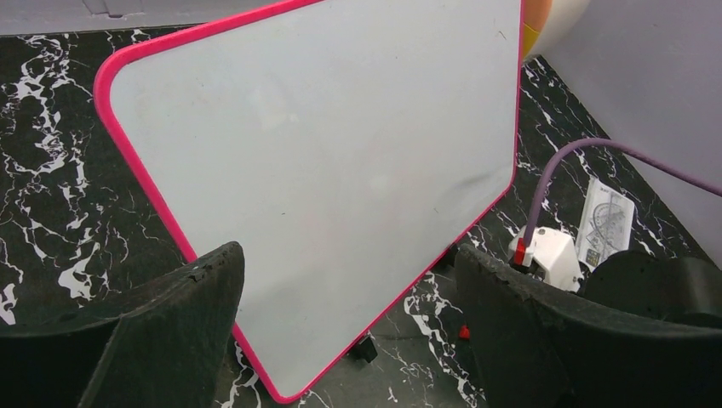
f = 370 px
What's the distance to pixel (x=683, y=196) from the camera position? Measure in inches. ~24.6 inches
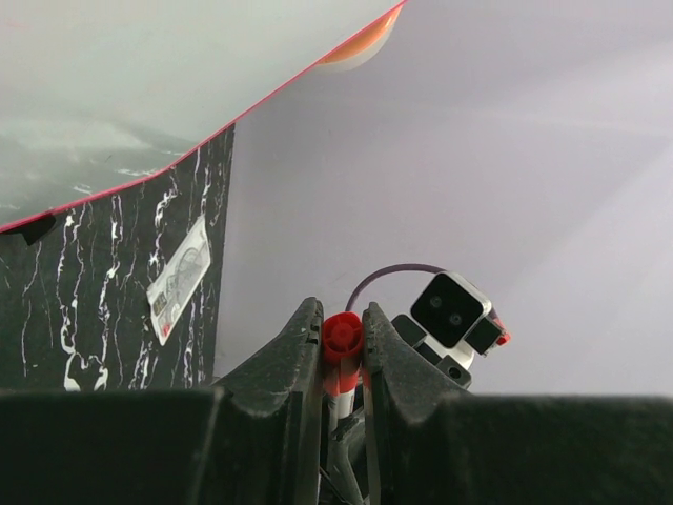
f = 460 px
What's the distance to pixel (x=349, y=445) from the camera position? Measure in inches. ~7.7 inches
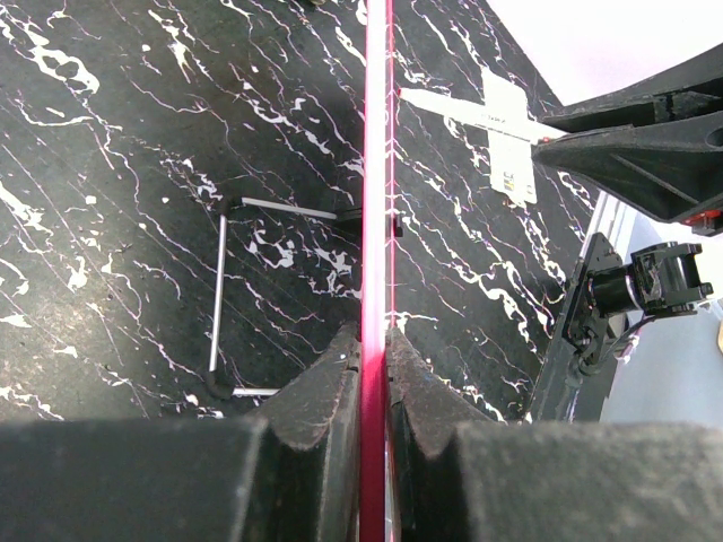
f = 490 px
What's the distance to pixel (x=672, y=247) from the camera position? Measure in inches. ~21.6 inches
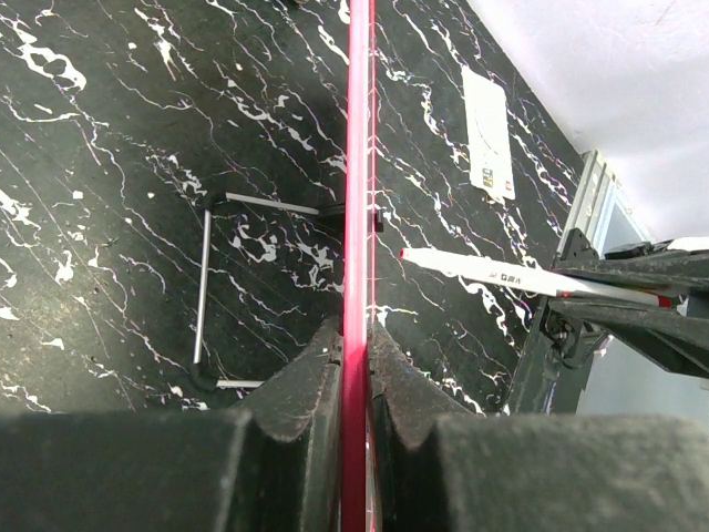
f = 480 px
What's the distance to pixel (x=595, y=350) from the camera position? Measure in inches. ~26.5 inches
